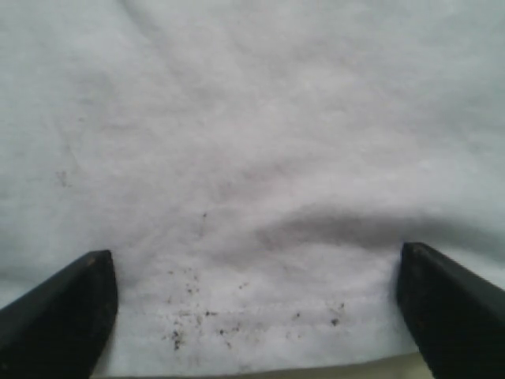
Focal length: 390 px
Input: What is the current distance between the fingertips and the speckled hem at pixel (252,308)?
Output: 1.2 cm
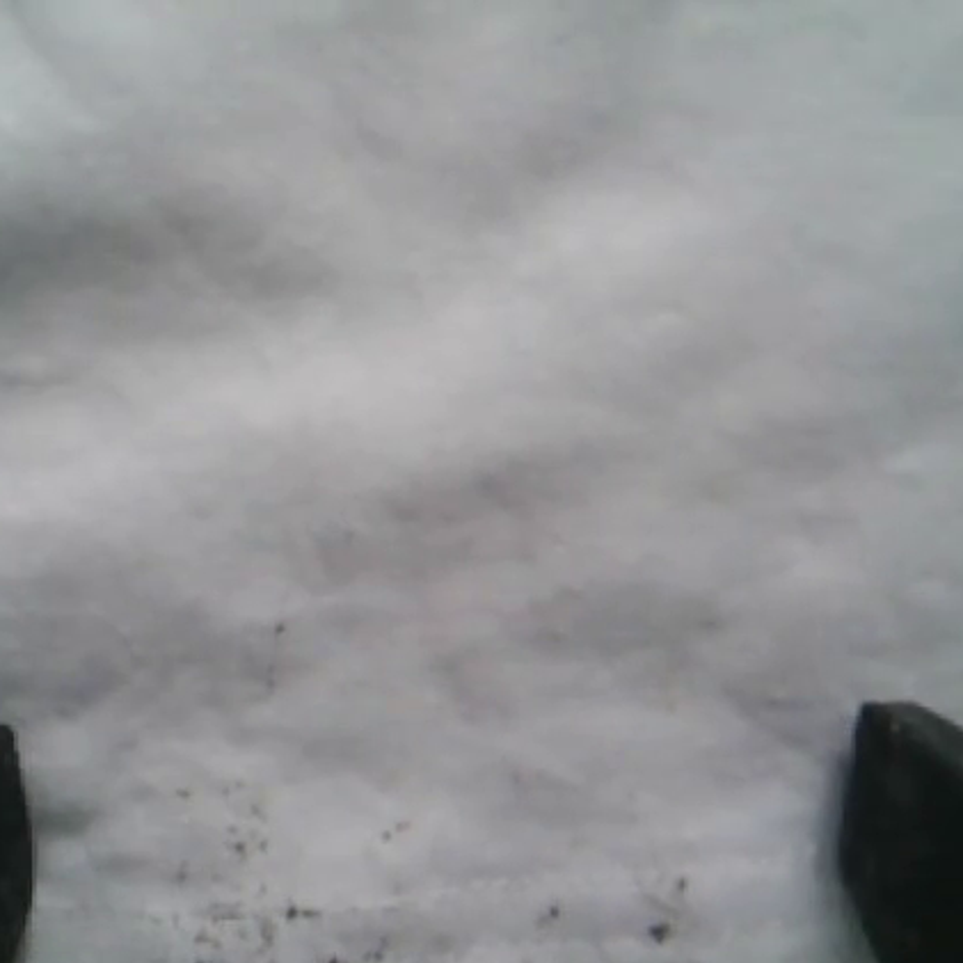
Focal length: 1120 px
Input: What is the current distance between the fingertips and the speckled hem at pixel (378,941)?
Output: 1.9 cm
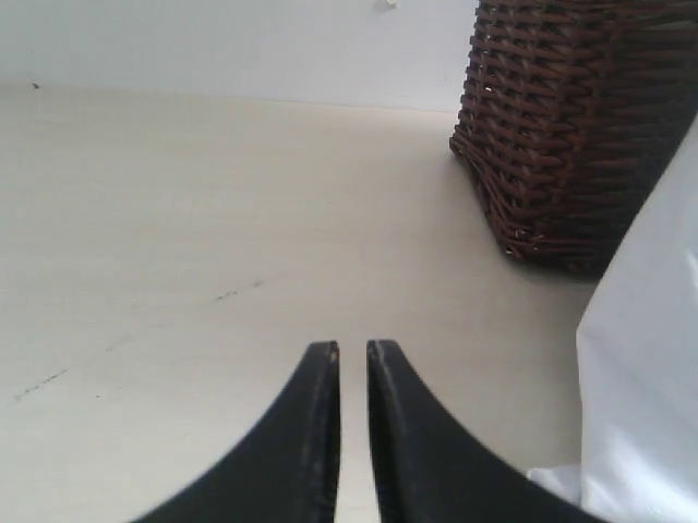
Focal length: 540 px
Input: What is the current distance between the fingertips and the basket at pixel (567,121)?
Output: 28.9 cm
